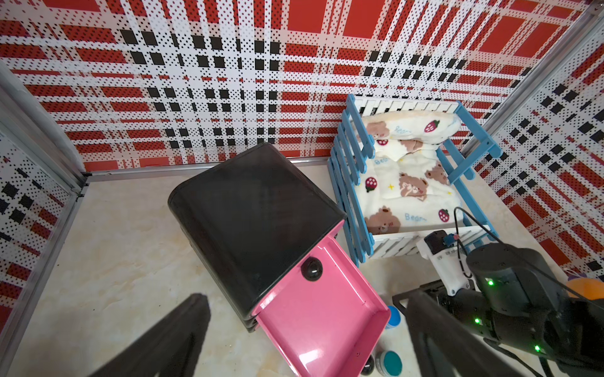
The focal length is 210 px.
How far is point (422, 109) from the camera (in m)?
0.51
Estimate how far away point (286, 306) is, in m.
0.35
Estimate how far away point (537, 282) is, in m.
0.22
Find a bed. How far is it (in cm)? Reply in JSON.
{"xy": [351, 153], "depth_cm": 47.5}
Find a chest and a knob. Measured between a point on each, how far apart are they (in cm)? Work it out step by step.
Chest: at (255, 209), depth ≈ 29.7 cm
Knob: at (311, 268), depth ≈ 28.8 cm
Difference in the image plane ≈ 10.8 cm
Depth difference = 29.7 - 28.8 = 0.9 cm
Distance = √(difference in the image plane² + depth difference²) = √(10.8² + 0.9²) = 10.8 cm
